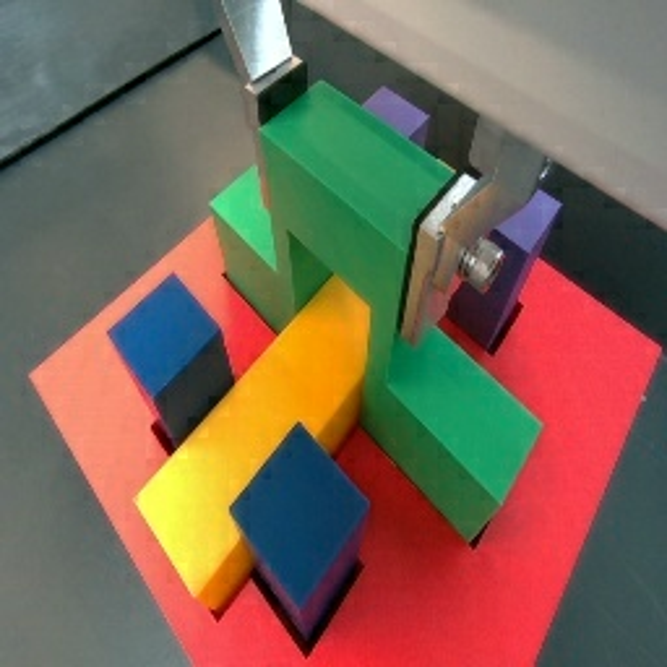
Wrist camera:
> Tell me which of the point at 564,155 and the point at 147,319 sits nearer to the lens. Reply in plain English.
The point at 564,155 is the nearer one.
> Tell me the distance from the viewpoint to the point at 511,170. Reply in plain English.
Its depth is about 91 mm.
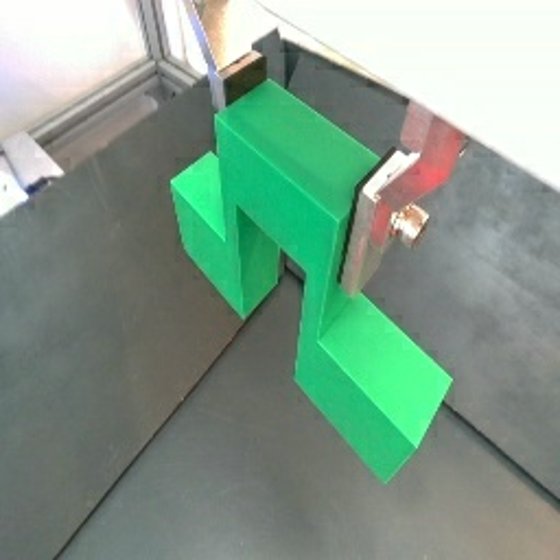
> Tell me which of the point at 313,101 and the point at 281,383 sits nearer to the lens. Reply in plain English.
The point at 281,383 is the nearer one.
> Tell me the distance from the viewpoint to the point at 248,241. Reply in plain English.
Its depth is about 186 mm.
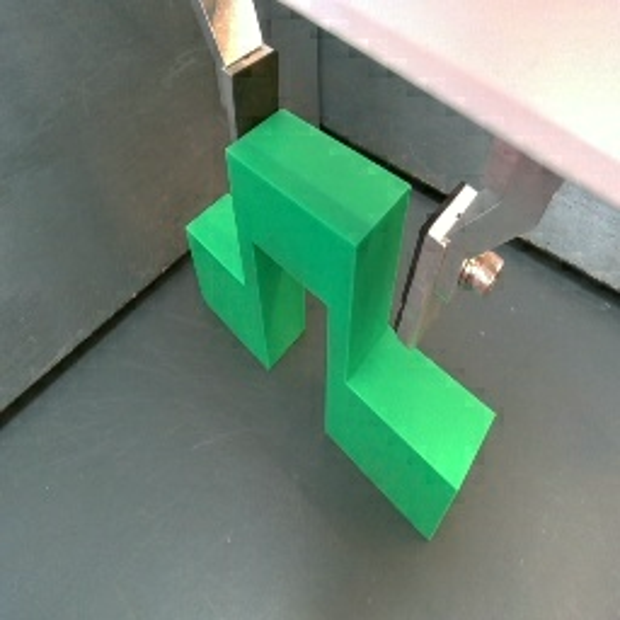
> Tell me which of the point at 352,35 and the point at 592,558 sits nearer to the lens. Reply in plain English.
The point at 352,35 is the nearer one.
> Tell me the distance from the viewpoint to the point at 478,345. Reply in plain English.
Its depth is about 216 mm.
